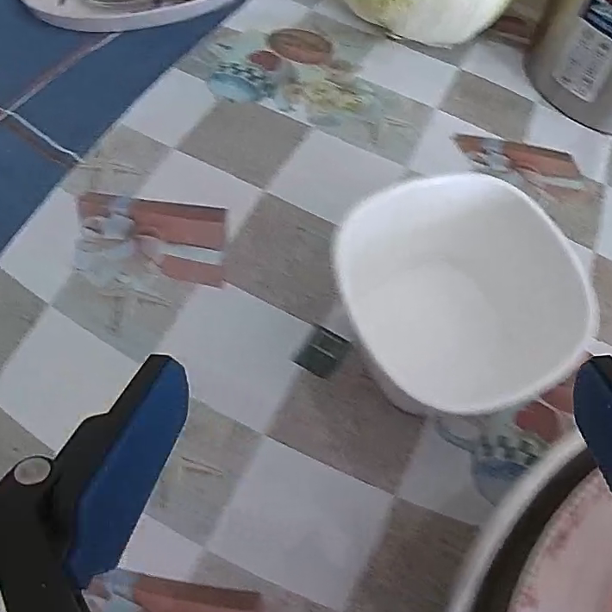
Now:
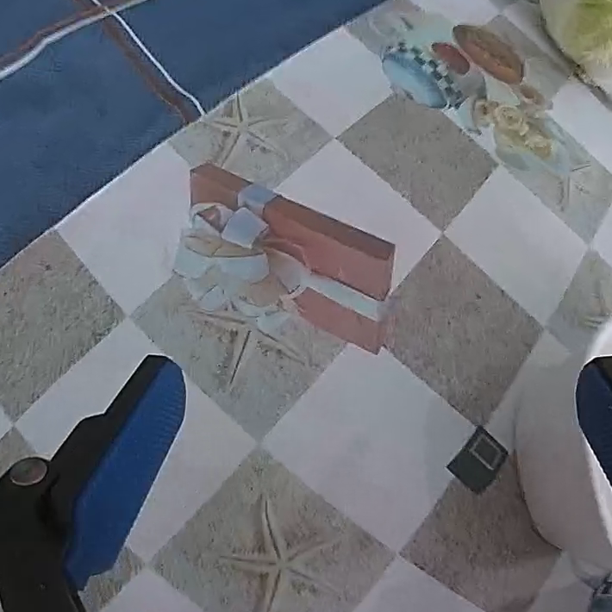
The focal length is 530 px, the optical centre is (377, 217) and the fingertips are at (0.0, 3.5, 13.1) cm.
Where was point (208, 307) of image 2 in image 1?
[100, 285]
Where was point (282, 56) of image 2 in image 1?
[129, 103]
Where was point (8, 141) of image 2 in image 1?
out of view
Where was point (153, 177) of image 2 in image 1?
[52, 212]
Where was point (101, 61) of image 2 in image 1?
[6, 148]
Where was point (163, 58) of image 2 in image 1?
[48, 132]
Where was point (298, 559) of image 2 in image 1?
[187, 450]
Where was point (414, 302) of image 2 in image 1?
[247, 245]
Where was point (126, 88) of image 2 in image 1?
[25, 160]
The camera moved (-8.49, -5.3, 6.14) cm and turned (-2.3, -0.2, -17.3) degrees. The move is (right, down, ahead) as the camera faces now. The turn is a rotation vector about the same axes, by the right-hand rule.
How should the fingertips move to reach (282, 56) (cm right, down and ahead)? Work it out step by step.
In image 1: (129, 103)
Lens distortion: too large to triangulate
Depth by eye ≈ 26.0 cm
Right of the camera ≈ -4.9 cm
Down from the camera ≈ -8.3 cm
From the fingertips = (right, down, depth) - fingertips = (-4.9, -8.3, 26.0) - (0.0, 3.5, 13.1) = (-4.9, -11.8, 12.9) cm
Between the fingers? no
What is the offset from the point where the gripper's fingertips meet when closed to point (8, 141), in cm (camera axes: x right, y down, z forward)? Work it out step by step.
In image 1: out of view, so can't triangulate
Depth by eye ≈ 18.9 cm
Right of the camera ≈ -16.2 cm
Down from the camera ≈ -3.3 cm
From the fingertips = (right, down, depth) - fingertips = (-16.2, -3.3, 18.9) - (0.0, 3.5, 13.1) = (-16.2, -6.8, 5.8) cm
Between the fingers? no
